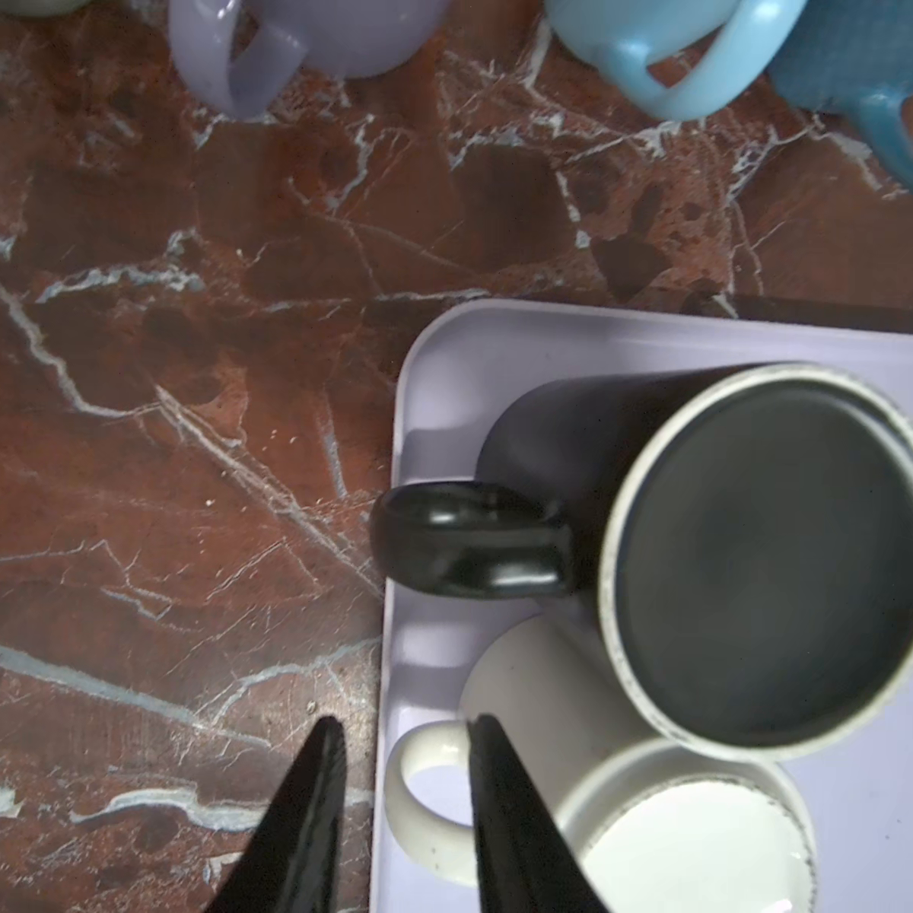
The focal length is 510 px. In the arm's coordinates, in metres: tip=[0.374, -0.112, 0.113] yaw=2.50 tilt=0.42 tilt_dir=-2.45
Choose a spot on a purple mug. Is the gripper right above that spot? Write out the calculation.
Purple mug: pixel (341, 36)
Where the gripper would land: (373, 579)
Error right in the picture ≈ -0.011 m
Error up in the picture ≈ 0.165 m
Picture right, in the arm's axes = (cos(yaw), sin(yaw)) = (cos(2.50), sin(2.50)) = (-0.801, 0.598)
Picture up, in the arm's axes = (-sin(yaw), cos(yaw)) = (-0.598, -0.801)
Move = error right × picture right + error up × picture up = -0.011 × (-0.801, 0.598) + 0.165 × (-0.598, -0.801) = (-0.090, -0.139) m
Goal = tip + move = (0.374, -0.112) + (-0.090, -0.139) = (0.284, -0.251) m
Distance to move = √((-0.090)² + (-0.139)²) = 0.166 m
Lined up (within 0.02 m)? 0.166 ≥ 0.02, so no
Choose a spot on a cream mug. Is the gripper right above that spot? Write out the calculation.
Cream mug: pixel (686, 831)
Where the gripper would land: (373, 579)
Error right in the picture ≈ 0.072 m
Error up in the picture ≈ -0.038 m
Picture right, in the arm's axes = (cos(yaw), sin(yaw)) = (cos(2.50), sin(2.50)) = (-0.801, 0.598)
Picture up, in the arm's axes = (-sin(yaw), cos(yaw)) = (-0.598, -0.801)
Move = error right × picture right + error up × picture up = 0.072 × (-0.801, 0.598) + (-0.038) × (-0.598, -0.801) = (-0.035, 0.073) m
Goal = tip + move = (0.374, -0.112) + (-0.035, 0.073) = (0.339, -0.039) m
Distance to move = √((-0.035)² + 0.073²) = 0.081 m
Lined up (within 0.02 m)? 0.081 ≥ 0.02, so no
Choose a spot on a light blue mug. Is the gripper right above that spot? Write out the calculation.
Light blue mug: pixel (869, 52)
Where the gripper would land: (373, 579)
Error right in the picture ≈ 0.155 m
Error up in the picture ≈ 0.166 m
Picture right, in the arm's axes = (cos(yaw), sin(yaw)) = (cos(2.50), sin(2.50)) = (-0.801, 0.598)
Picture up, in the arm's axes = (-sin(yaw), cos(yaw)) = (-0.598, -0.801)
Move = error right × picture right + error up × picture up = 0.155 × (-0.801, 0.598) + 0.166 × (-0.598, -0.801) = (-0.223, -0.040) m
Goal = tip + move = (0.374, -0.112) + (-0.223, -0.040) = (0.151, -0.152) m
Distance to move = √((-0.223)² + (-0.040)²) = 0.227 m
Lined up (within 0.02 m)? 0.227 ≥ 0.02, so no
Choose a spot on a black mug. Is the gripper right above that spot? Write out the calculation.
Black mug: pixel (717, 515)
Where the gripper would land: (373, 579)
Error right in the picture ≈ 0.065 m
Error up in the picture ≈ 0.038 m
Picture right, in the arm's axes = (cos(yaw), sin(yaw)) = (cos(2.50), sin(2.50)) = (-0.801, 0.598)
Picture up, in the arm's axes = (-sin(yaw), cos(yaw)) = (-0.598, -0.801)
Move = error right × picture right + error up × picture up = 0.065 × (-0.801, 0.598) + 0.038 × (-0.598, -0.801) = (-0.075, 0.008) m
Goal = tip + move = (0.374, -0.112) + (-0.075, 0.008) = (0.299, -0.104) m
Distance to move = √((-0.075)² + 0.008²) = 0.075 m
Lined up (within 0.02 m)? 0.075 ≥ 0.02, so no
